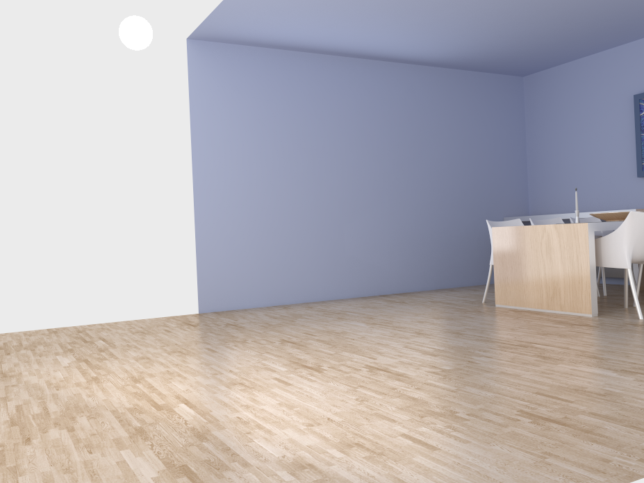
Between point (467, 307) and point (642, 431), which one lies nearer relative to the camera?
point (642, 431)

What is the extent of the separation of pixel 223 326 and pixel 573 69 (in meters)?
5.36

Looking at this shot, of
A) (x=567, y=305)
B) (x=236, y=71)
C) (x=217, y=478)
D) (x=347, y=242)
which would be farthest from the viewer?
(x=347, y=242)

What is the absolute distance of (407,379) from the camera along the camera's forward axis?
297 centimetres

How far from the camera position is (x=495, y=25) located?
605 centimetres

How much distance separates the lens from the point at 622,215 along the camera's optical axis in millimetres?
5471

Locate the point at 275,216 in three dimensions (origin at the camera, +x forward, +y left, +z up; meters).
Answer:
(6.43, 0.49, 0.27)

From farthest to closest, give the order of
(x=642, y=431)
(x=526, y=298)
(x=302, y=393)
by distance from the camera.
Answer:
1. (x=526, y=298)
2. (x=302, y=393)
3. (x=642, y=431)

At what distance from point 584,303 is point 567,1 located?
272 cm

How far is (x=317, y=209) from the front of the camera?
667cm

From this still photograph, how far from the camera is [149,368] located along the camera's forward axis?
347 centimetres

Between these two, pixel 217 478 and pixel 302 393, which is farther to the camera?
pixel 302 393

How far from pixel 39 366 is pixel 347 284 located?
375 cm

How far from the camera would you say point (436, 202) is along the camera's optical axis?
746cm

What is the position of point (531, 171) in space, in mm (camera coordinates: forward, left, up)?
(8154, -2751, 929)

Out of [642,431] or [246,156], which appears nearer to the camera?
[642,431]

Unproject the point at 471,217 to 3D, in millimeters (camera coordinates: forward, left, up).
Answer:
(7726, -1864, 300)

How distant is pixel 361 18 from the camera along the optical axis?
5.67 m

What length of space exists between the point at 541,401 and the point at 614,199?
5345mm

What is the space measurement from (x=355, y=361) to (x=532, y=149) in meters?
5.66

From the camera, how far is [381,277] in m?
7.06

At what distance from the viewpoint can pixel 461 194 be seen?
25.1 ft

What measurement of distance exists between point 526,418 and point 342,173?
188 inches
